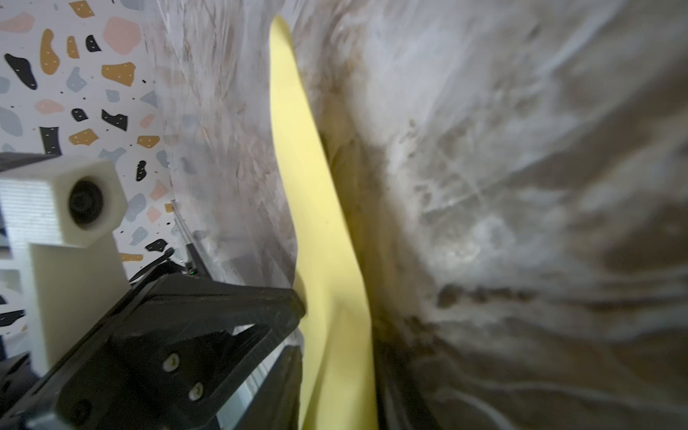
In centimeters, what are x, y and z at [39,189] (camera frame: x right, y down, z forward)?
(-11.2, -0.9, 9.3)

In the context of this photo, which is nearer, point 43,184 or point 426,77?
point 426,77

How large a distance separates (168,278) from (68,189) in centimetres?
6.3

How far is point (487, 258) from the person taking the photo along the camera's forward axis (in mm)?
61

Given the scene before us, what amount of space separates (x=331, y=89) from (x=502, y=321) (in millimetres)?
82

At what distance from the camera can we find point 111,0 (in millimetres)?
451

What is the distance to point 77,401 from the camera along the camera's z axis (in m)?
0.10

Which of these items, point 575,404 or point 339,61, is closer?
point 575,404

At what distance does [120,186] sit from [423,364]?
15.3 cm

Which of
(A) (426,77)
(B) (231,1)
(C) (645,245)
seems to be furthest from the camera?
(B) (231,1)

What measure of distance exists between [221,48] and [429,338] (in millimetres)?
192

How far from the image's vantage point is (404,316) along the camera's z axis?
85 mm

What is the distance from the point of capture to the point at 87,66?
458 mm

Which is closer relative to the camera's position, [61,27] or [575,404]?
[575,404]

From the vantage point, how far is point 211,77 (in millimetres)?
193

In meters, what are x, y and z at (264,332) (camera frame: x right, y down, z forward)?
(-0.043, 0.060, 0.143)

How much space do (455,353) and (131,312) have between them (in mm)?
142

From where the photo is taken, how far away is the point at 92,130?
0.49m

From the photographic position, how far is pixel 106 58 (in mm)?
469

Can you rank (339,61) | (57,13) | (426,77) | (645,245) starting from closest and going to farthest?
(645,245) < (426,77) < (339,61) < (57,13)

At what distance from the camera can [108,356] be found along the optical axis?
0.362 ft

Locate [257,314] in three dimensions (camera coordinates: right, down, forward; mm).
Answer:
(-43, 46, 130)

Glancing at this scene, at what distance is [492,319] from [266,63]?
0.13 m
